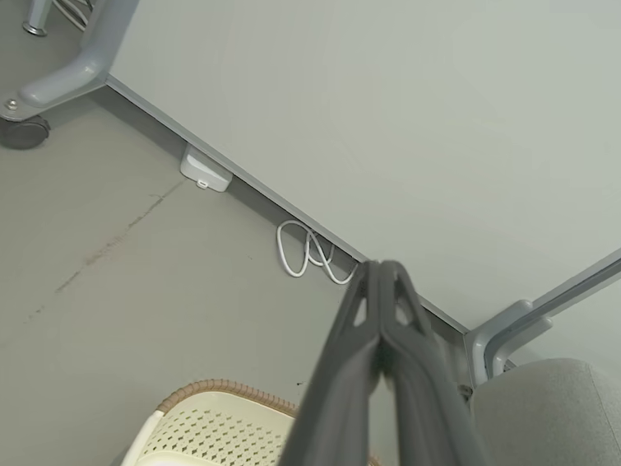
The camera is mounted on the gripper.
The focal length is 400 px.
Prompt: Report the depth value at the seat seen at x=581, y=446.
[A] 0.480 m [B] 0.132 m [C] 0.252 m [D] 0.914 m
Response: A

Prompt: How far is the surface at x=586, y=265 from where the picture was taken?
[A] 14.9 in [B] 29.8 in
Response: B

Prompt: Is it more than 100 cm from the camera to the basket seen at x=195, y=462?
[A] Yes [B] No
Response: B

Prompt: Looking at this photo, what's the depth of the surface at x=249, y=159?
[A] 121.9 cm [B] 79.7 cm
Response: B

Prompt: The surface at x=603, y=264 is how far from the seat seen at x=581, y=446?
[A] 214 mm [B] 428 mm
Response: B

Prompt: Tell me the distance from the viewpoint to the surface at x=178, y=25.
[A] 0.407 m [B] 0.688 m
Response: B

